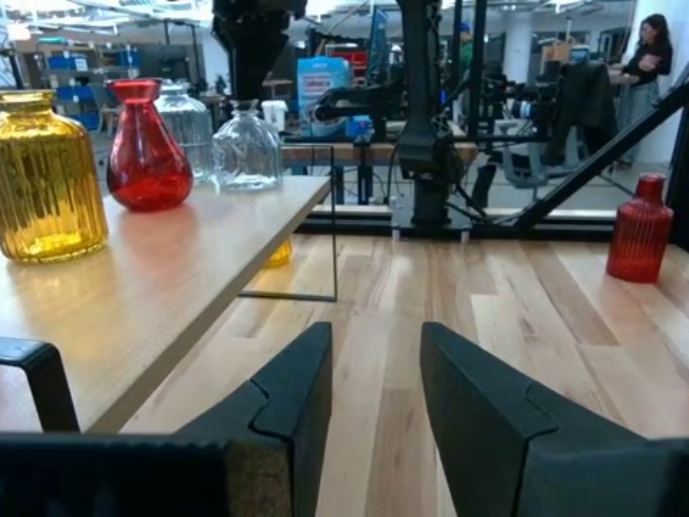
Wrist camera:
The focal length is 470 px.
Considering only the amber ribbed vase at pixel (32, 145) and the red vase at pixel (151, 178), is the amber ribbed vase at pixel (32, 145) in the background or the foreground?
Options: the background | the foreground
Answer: the foreground
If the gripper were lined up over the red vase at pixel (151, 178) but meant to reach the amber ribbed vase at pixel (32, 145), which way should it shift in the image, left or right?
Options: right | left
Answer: left
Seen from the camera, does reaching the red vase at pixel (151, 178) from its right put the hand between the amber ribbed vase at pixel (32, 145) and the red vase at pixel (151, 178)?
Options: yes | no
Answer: no
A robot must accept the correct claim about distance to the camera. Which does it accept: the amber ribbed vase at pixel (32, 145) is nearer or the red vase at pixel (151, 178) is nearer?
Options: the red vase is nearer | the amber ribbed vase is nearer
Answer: the amber ribbed vase is nearer
